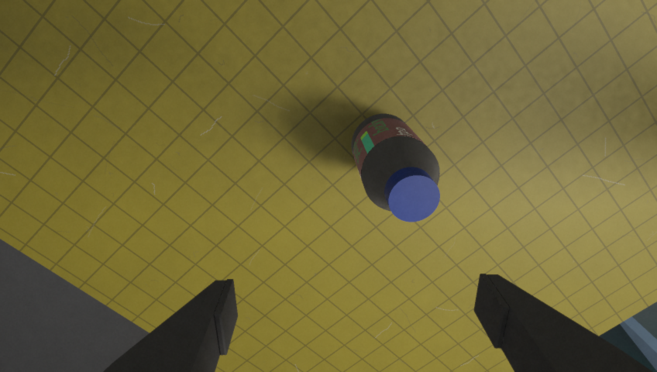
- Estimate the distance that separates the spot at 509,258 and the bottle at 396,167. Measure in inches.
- Straight line: 8.4 inches.
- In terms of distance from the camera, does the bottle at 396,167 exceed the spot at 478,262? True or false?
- False
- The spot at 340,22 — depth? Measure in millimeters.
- Around 274 millimeters.
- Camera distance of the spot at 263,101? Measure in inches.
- It's roughly 11.6 inches from the lens.
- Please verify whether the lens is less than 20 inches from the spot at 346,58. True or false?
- True
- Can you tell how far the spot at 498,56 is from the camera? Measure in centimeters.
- The camera is 28.9 centimeters from the spot at 498,56.
